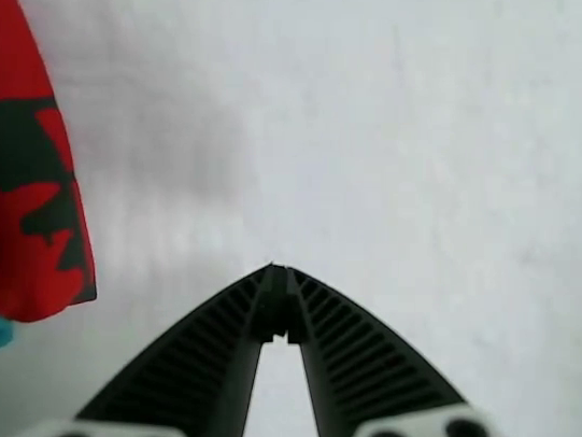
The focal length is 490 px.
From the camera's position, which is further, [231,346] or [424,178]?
[424,178]

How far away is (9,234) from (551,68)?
0.14 metres

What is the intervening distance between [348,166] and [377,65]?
2.9cm

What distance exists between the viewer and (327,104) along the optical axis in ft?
0.43

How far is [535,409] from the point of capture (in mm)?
181

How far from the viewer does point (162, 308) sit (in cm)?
15.9

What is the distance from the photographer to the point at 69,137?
136mm

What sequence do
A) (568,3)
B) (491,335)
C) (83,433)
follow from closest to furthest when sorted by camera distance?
1. (83,433)
2. (568,3)
3. (491,335)

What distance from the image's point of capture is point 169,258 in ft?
0.50

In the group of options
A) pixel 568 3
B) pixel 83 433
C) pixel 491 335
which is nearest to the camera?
pixel 83 433

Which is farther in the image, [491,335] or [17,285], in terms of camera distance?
[491,335]

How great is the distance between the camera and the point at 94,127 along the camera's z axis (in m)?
0.13

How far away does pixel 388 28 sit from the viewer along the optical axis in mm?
124

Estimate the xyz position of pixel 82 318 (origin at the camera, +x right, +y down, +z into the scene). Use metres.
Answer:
(-0.067, 0.032, 0.159)

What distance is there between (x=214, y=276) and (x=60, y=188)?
5.3cm

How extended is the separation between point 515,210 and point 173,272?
4.19 inches

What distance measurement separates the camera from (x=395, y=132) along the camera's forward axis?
0.447 feet

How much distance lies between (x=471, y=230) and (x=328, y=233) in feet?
0.15

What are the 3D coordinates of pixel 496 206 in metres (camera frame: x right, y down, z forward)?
(0.062, -0.004, 0.147)

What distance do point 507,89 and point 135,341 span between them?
13.8 centimetres

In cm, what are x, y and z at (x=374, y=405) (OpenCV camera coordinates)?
(1.5, 3.2, 8.6)

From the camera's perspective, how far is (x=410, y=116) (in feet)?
0.44
